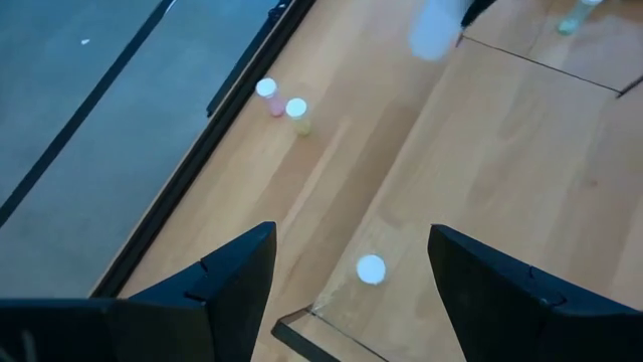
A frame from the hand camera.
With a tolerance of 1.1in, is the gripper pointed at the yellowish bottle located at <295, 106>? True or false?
false
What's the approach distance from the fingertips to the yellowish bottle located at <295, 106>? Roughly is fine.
33cm
